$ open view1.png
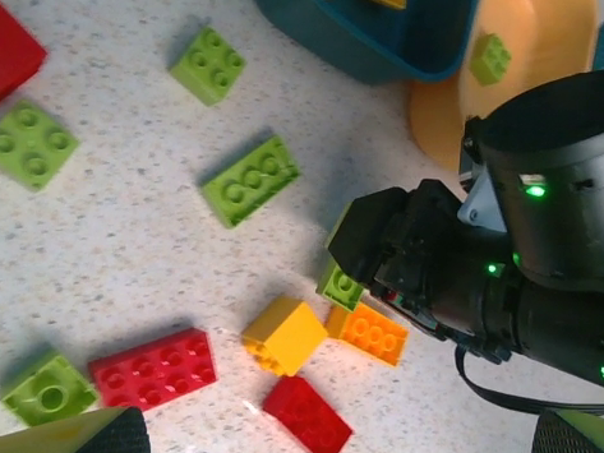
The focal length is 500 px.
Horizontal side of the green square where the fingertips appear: right
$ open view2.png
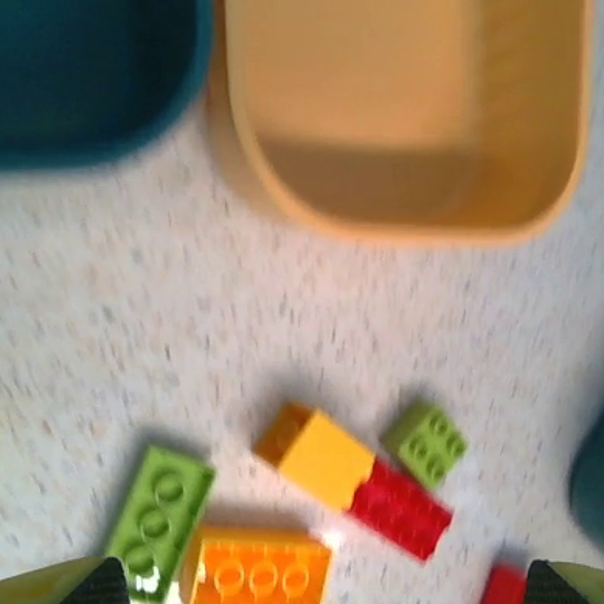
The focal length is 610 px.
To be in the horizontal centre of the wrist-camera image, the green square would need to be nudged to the left.
